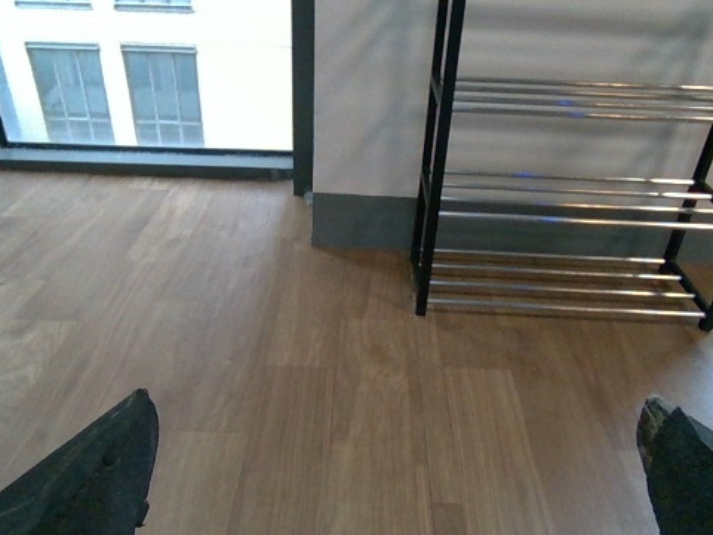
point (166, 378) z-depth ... 0.839 m
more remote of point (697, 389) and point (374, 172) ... point (374, 172)
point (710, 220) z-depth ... 1.115 m
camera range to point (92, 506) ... 0.075 m
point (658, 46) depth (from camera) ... 0.955 m
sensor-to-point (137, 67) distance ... 1.611 m
